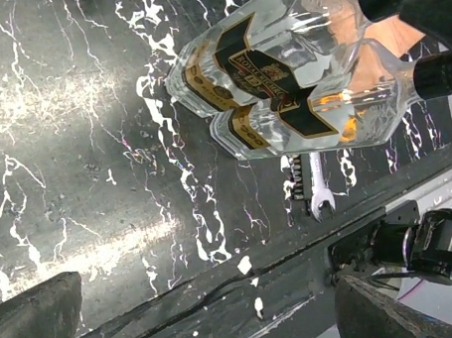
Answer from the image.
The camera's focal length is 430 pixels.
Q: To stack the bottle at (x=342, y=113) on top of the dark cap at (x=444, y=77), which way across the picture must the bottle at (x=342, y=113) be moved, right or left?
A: Right.
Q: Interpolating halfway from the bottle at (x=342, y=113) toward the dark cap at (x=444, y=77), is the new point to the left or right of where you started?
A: Right.
